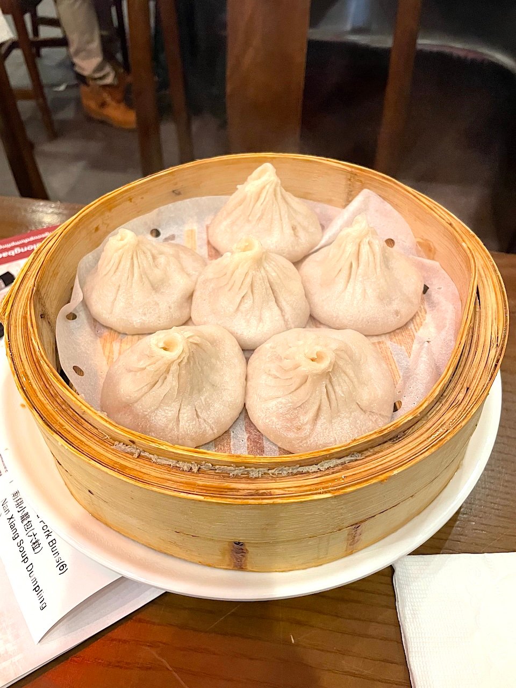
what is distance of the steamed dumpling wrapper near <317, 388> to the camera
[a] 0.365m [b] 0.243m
[b] 0.243m
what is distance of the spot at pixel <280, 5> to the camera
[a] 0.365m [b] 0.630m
[a] 0.365m
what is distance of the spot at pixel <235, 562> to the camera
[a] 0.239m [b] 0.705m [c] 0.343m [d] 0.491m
[a] 0.239m
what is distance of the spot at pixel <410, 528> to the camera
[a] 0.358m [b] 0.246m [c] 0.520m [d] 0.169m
[b] 0.246m
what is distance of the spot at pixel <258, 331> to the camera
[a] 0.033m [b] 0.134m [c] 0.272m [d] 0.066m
[c] 0.272m
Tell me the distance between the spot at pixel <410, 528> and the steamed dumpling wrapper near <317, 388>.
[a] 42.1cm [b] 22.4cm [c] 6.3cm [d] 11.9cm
[c] 6.3cm
